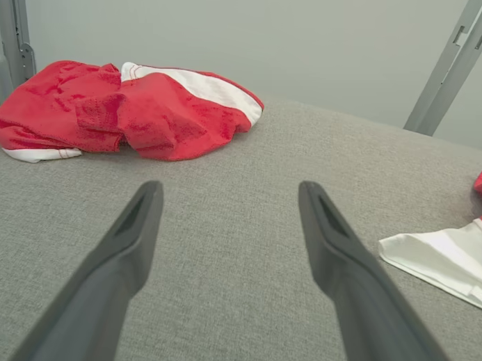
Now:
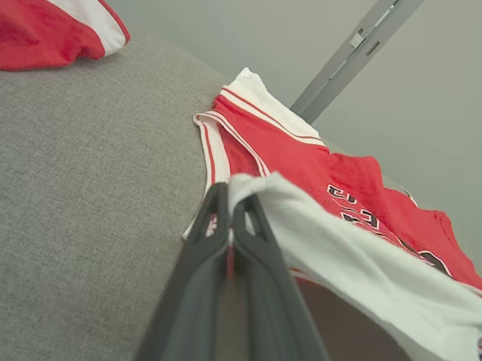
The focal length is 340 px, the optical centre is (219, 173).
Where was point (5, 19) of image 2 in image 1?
[185, 122]
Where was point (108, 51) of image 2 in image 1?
[253, 122]
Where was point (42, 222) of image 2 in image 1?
[259, 268]
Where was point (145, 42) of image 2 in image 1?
[269, 106]
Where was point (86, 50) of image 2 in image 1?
[239, 127]
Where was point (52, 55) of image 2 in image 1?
[216, 138]
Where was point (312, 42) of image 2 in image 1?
[412, 54]
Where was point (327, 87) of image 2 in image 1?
[441, 92]
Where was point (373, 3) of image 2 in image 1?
out of view
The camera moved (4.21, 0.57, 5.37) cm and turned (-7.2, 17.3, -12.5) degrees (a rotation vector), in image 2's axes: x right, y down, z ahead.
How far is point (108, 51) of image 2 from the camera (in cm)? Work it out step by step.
In image 1: (253, 122)
Lens distortion: small
Corrected for the turn = (253, 122) rotated by (7.2, -17.3, 12.5) degrees = (165, 74)
Shift in x = 165 - 108 = 57 px
Pixels from centre = 165 - 219 = -54 px
Depth = (focal length · move right - pixels from centre · move ahead) / shift = (340 · 4.21 - (-54) · 5.37) / 57 = (1431.4 - (-289.98)) / 57 = 1721.38 / 57 = 30.2 cm
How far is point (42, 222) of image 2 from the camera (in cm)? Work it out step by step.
In image 1: (259, 268)
Lens distortion: small
Corrected for the turn = (259, 268) rotated by (7.2, -17.3, 12.5) degrees = (140, 220)
Shift in x = 140 - 42 = 98 px
Pixels from centre = 140 - 219 = -79 px
Depth = (focal length · move right - pixels from centre · move ahead) / shift = (340 · 4.21 - (-79) · 5.37) / 98 = (1431.4 - (-424.23)) / 98 = 1855.63 / 98 = 18.9 cm
